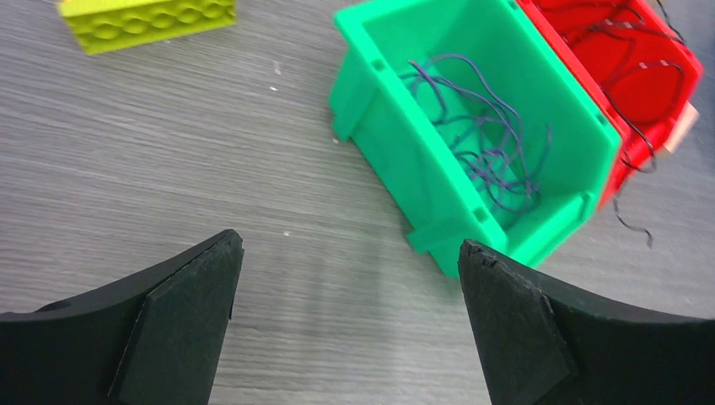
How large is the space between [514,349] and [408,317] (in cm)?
13.8

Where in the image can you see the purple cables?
[481,143]

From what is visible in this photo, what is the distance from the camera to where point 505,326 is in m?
0.101

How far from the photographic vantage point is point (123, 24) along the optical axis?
21.7 cm

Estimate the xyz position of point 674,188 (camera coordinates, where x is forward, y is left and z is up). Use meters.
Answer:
(0.334, -0.293, 0.014)

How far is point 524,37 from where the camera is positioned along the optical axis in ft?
0.725

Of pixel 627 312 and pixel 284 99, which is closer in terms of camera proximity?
pixel 627 312

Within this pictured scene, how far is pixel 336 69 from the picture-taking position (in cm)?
26.8

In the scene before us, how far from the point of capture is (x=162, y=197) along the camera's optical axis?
0.688 ft

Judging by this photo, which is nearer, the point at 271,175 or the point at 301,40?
the point at 271,175

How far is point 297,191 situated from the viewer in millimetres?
233

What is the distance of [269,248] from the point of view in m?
0.218

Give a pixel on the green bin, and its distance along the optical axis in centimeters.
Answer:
(387, 143), 21.4 centimeters

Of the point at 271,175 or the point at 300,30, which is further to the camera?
the point at 300,30

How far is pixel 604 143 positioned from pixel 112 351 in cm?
25.1

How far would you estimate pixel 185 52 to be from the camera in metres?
0.240

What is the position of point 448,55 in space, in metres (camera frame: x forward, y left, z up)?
(0.263, -0.066, 0.107)

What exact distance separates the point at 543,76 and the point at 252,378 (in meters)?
0.245

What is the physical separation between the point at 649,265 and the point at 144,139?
38.8cm
